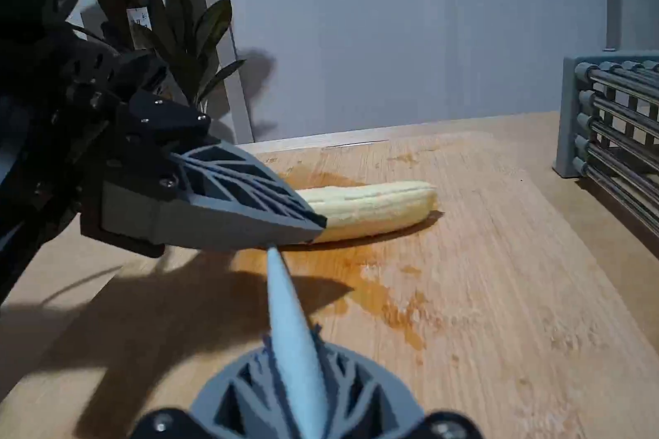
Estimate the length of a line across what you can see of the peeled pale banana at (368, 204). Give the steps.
Actual size ≈ 2.8 cm
Edges: (366, 185), (372, 236)
Apparent size = √((372 − 366)² + (236 − 185)²) = 51 px
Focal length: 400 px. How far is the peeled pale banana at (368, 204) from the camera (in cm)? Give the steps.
Depth = focal length × actual size ÷ apparent size = 400 × 2.8 ÷ 51 = 22.0 cm
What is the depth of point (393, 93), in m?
1.53
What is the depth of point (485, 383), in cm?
12.9
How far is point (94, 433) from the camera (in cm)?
13.5
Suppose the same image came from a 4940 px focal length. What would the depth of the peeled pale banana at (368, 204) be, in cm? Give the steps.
Depth = focal length × actual size ÷ apparent size = 4940 × 2.8 ÷ 51 = 271.2 cm
